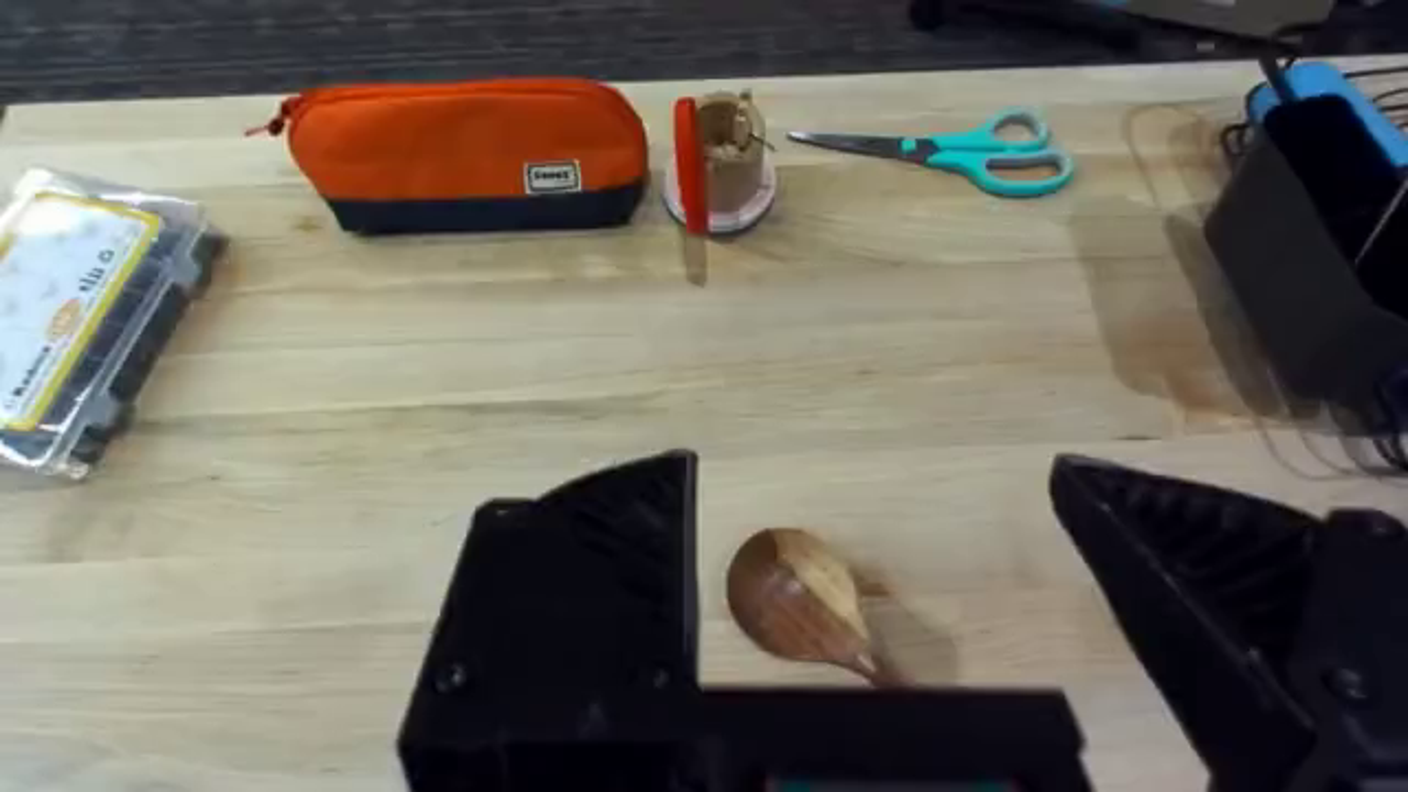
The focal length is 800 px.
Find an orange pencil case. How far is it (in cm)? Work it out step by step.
Position in the image: (469, 152)
Edge pixels: (294, 161), (648, 150)
Size in the image = sqrt((648 - 294)^2 + (161 - 150)^2) = 354 px
True size ≈ 23.2 cm
Distance from the camera = focal length * true size / size in the image = 800 * 23.2 / 354 = 52.4 cm
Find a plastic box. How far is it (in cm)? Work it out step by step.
Position in the image: (86, 287)
Edge pixels: (56, 474), (120, 186)
Size in the image = sqrt((120 - 56)^2 + (474 - 186)^2) = 295 px
True size ≈ 19.8 cm
Distance from the camera = focal length * true size / size in the image = 800 * 19.8 / 295 = 53.7 cm
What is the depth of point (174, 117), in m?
0.61
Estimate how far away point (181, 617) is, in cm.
46.8
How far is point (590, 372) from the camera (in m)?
0.53
